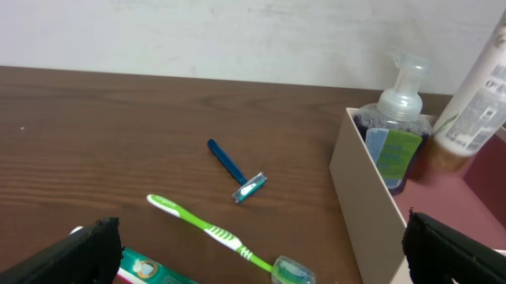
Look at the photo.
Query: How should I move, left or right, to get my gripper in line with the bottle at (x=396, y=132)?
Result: right
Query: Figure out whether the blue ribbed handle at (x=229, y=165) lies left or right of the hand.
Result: left
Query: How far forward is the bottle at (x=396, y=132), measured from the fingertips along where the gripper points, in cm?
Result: around 20.1 cm
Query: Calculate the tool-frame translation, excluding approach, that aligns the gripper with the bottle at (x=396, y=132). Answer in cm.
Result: 14.3 cm right and 6.9 cm down
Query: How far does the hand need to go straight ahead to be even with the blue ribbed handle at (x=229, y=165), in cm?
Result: around 23.9 cm
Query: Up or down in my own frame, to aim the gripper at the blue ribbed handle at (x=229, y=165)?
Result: down
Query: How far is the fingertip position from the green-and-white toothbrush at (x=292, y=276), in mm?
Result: around 172 mm
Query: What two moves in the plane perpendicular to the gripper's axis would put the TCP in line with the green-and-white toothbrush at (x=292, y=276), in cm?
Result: 2.9 cm right and 14.3 cm down
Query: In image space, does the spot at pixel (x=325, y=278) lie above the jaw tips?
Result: no
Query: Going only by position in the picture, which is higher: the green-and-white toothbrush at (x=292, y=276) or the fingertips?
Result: the fingertips
